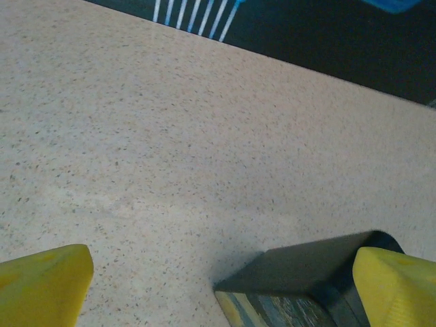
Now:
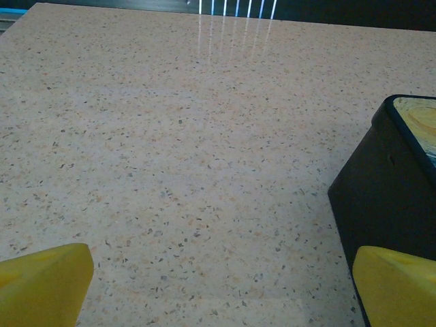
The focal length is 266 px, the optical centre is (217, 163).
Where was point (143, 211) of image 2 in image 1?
[81, 241]
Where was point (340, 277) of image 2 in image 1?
[195, 290]
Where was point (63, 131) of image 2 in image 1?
[18, 163]
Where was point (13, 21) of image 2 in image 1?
out of view
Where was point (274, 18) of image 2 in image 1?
[223, 41]
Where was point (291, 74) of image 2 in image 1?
[216, 119]
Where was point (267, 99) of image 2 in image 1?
[189, 145]
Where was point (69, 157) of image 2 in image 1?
[26, 191]
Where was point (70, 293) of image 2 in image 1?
on the gripper
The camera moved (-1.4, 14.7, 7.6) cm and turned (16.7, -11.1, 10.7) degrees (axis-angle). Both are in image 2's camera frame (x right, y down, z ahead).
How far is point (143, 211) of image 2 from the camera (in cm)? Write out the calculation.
Match in image 1: (81, 241)
Lens distortion: small
With the camera's turn undone = (81, 241) rotated by (-16.7, 11.1, -10.7) degrees = (151, 348)
Shift in y = 348 − 211 = 137 px
Pixels from centre = 348 − 163 = 185 px
Depth = (focal length × move down − pixels from centre × move ahead) / shift = (266 × 14.7 − 185 × 7.6) / 137 = (3910.2 − 1406) / 137 = 2504.2 / 137 = 18.3 cm
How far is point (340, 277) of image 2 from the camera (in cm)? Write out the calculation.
Match in image 1: (195, 290)
Lens distortion: small
With the camera's turn undone = (195, 290) rotated by (-16.7, 11.1, -10.7) degrees = (286, 404)
Shift in y = 404 − 277 = 127 px
Pixels from centre = 404 − 163 = 241 px
Depth = (focal length × move down − pixels from centre × move ahead) / shift = (266 × 14.7 − 241 × 7.6) / 127 = (3910.2 − 1831.6) / 127 = 2078.6 / 127 = 16.4 cm
